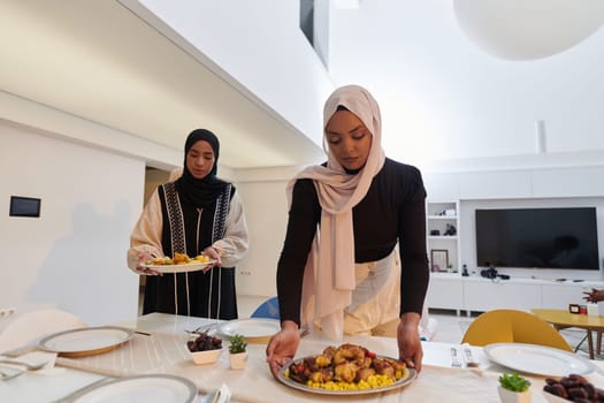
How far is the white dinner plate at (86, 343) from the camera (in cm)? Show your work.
Endpoints: (38, 347), (133, 335)
Actual size: about 26.4 cm
Size in pixels = sqrt((133 - 38)^2 + (347 - 335)^2) = 96 px
Focal length: about 340 px
Distance = focal length * actual size / size in pixels = 340 * 26.4 / 96 = 93.5 cm
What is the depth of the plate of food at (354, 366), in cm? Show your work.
Endpoints: (277, 372), (417, 372)
Actual size: about 27.2 cm
Size in pixels = 417 - 277 = 140 px
Distance = focal length * actual size / size in pixels = 340 * 27.2 / 140 = 66.1 cm
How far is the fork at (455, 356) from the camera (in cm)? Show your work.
Endpoints: (454, 347), (455, 367)
Actual size: about 5.0 cm
Size in pixels = sqrt((455 - 454)^2 + (367 - 347)^2) = 20 px
Distance = focal length * actual size / size in pixels = 340 * 5.0 / 20 = 85.0 cm
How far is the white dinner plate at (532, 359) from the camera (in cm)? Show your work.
Endpoints: (484, 351), (594, 368)
Actual size: about 26.8 cm
Size in pixels = sqrt((594 - 484)^2 + (368 - 351)^2) = 111 px
Distance = focal length * actual size / size in pixels = 340 * 26.8 / 111 = 82.1 cm
